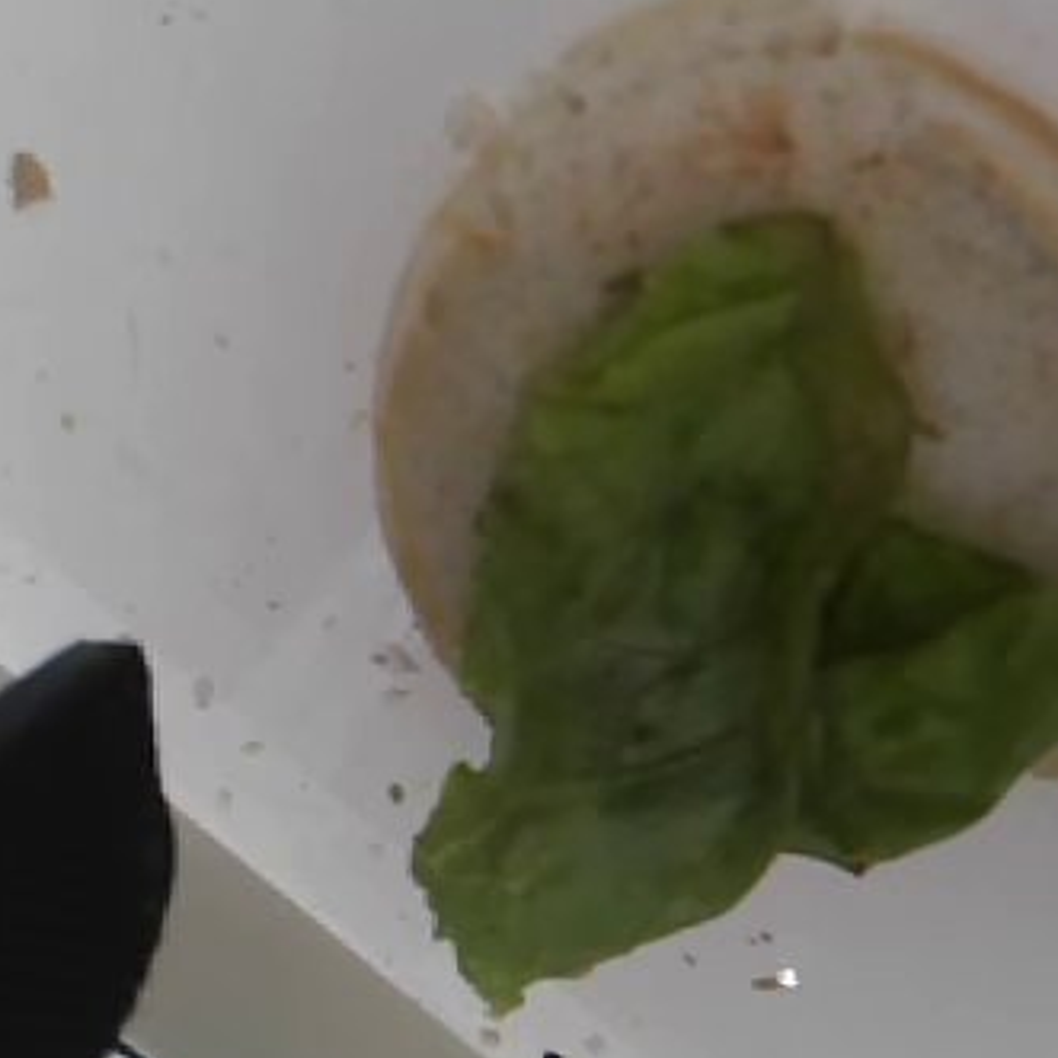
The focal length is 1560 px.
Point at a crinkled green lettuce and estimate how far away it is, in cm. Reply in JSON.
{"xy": [695, 580], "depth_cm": 14.3}
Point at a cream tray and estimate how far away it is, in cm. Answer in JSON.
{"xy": [161, 1], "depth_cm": 15.9}
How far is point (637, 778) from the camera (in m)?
0.148
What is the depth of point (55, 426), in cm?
18.4
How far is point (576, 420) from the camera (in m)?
0.145
